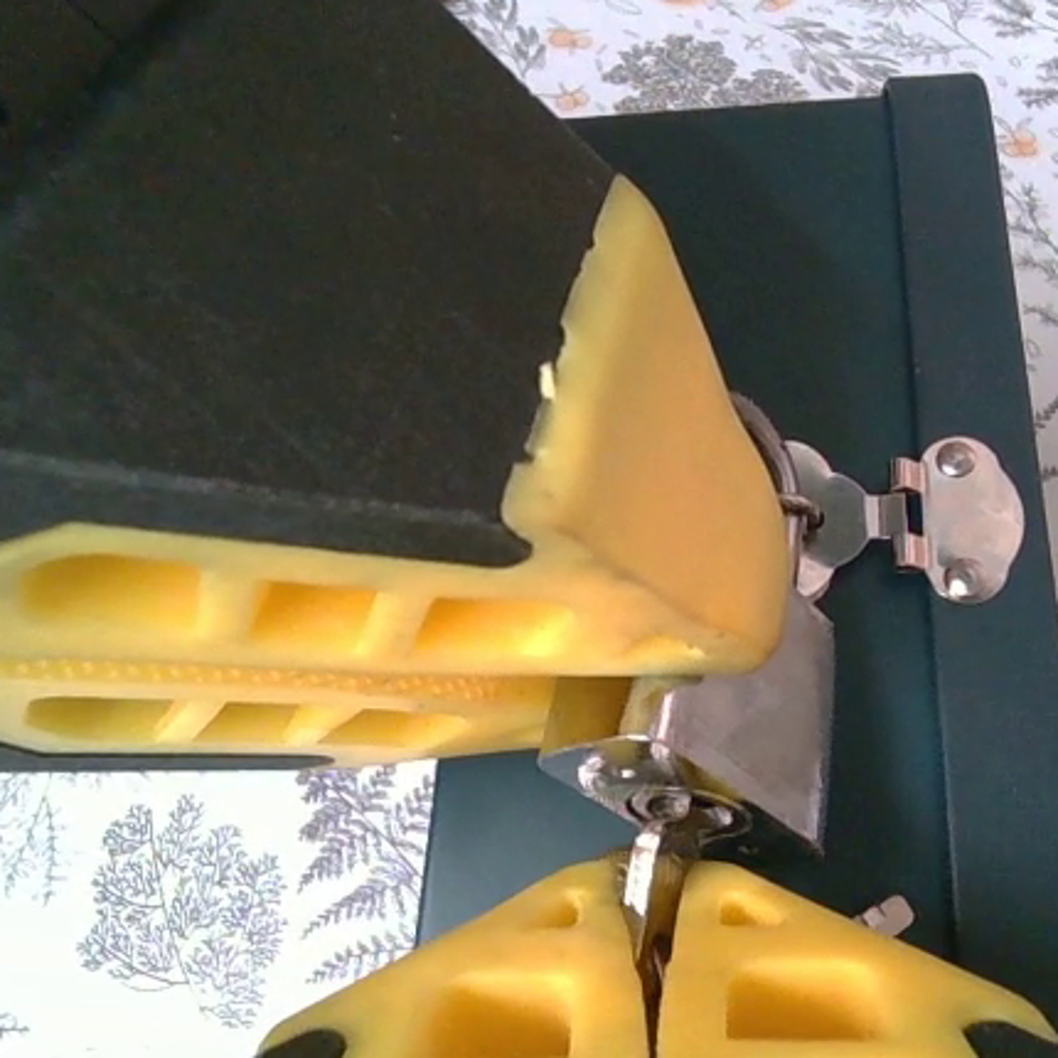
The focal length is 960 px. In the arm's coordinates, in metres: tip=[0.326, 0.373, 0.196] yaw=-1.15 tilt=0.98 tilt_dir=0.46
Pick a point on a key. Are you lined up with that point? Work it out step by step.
Key: pixel (658, 852)
Going straight down, the gripper lands at: (689, 1045)
Gap right in the picture ≈ 0.001 m
Gap up in the picture ≈ 0.005 m
Picture right, in the arm's axes = (cos(yaw), sin(yaw)) = (cos(-1.15), sin(-1.15)) = (0.408, -0.913)
Picture up, in the arm's axes = (-sin(yaw), cos(yaw)) = (0.913, 0.408)
Move = gap right × picture right + gap up × picture up = 0.001 × (0.408, -0.913) + 0.005 × (0.913, 0.408) = (0.005, 0.001) m
Target = tip + move = (0.326, 0.373) + (0.005, 0.001) = (0.331, 0.374) m
Length of the move = √(0.005² + 0.001²) = 0.005 m
Lined up (within 0.02 m)? 0.005 < 0.02, so yes
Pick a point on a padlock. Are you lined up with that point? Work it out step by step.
Padlock: pixel (768, 712)
Going straight down, the gripper lands at: (689, 1045)
Gap right in the picture ≈ 0.013 m
Gap up in the picture ≈ 0.016 m
Picture right, in the arm's axes = (cos(yaw), sin(yaw)) = (cos(-1.15), sin(-1.15)) = (0.408, -0.913)
Picture up, in the arm's axes = (-sin(yaw), cos(yaw)) = (0.913, 0.408)
Move = gap right × picture right + gap up × picture up = 0.013 × (0.408, -0.913) + 0.016 × (0.913, 0.408) = (0.020, -0.005) m
Target = tip + move = (0.326, 0.373) + (0.020, -0.005) = (0.346, 0.368) m
Length of the move = √(0.020² + (-0.005)²) = 0.021 m
Lined up (within 0.02 m)? 0.021 ≥ 0.02, so no
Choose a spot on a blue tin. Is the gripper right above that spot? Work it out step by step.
Blue tin: pixel (830, 284)
Going straight down, the gripper lands at: (689, 1045)
Gap right in the picture ≈ 0.029 m
Gap up in the picture ≈ 0.092 m
Picture right, in the arm's axes = (cos(yaw), sin(yaw)) = (cos(-1.15), sin(-1.15)) = (0.408, -0.913)
Picture up, in the arm's axes = (-sin(yaw), cos(yaw)) = (0.913, 0.408)
Move = gap right × picture right + gap up × picture up = 0.029 × (0.408, -0.913) + 0.092 × (0.913, 0.408) = (0.096, 0.011) m
Target = tip + move = (0.326, 0.373) + (0.096, 0.011) = (0.422, 0.384) m
Length of the move = √(0.096² + 0.011²) = 0.097 m
Lined up (within 0.02 m)? 0.097 ≥ 0.02, so no
